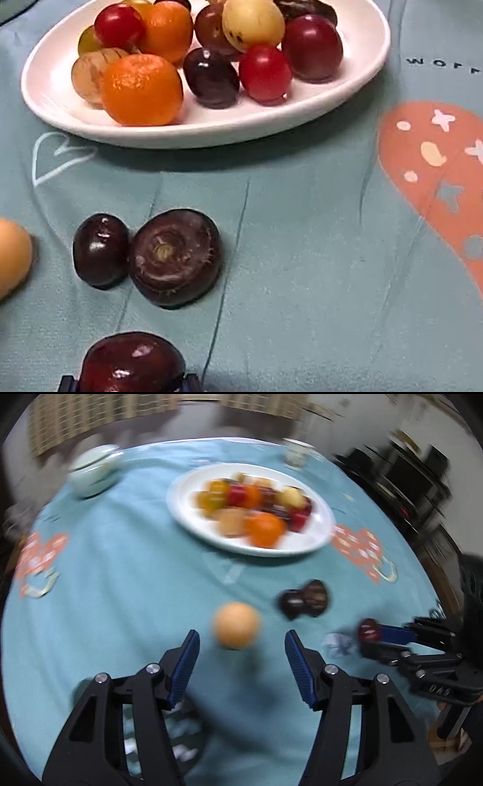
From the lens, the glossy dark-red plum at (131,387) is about 9.6 cm away.
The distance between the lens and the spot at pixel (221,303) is 17.3 cm.
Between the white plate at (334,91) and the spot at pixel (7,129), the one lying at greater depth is the spot at pixel (7,129).
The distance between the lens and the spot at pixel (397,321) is 16.3 cm.
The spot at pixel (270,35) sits 22.7 cm from the camera.
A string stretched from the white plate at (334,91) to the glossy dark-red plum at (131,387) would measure 16.1 cm.
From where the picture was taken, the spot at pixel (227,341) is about 16.3 cm away.
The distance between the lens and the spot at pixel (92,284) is 17.7 cm.
